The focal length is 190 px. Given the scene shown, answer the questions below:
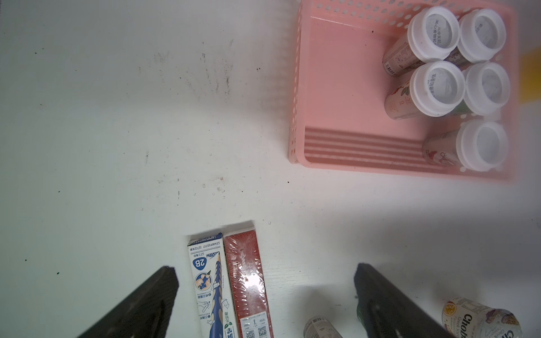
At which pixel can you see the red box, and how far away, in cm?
(249,281), 27.1 cm

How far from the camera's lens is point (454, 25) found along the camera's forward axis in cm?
27.1

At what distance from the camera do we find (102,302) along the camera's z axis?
25.5cm

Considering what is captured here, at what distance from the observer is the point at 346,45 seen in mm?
328

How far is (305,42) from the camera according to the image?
0.231m

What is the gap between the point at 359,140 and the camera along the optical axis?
1.065 ft

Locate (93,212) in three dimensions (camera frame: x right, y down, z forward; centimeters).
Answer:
(-23.6, 5.8, 25.7)

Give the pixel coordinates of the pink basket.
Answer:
[297, 88]

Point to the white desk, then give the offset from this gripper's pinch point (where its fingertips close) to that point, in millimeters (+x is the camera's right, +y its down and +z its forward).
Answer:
(117,117), offset (-211, -115, 171)

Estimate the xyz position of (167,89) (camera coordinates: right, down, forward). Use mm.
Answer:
(-147, -105, 279)

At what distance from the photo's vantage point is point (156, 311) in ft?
0.262

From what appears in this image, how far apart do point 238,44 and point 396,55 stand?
0.256 meters

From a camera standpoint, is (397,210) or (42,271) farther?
(397,210)

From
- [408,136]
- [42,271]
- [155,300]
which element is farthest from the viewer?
[408,136]

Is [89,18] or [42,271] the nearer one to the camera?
[42,271]

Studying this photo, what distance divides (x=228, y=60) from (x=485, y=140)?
399mm

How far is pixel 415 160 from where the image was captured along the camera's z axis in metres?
0.341

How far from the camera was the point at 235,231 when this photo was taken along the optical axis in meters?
0.284

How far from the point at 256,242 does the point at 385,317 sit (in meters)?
0.216

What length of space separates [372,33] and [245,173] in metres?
0.323
